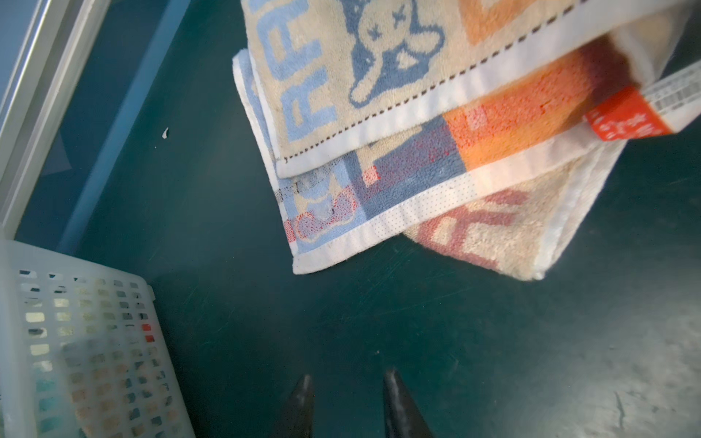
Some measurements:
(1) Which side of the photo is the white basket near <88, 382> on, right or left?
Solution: left
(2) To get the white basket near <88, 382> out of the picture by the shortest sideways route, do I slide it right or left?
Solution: left
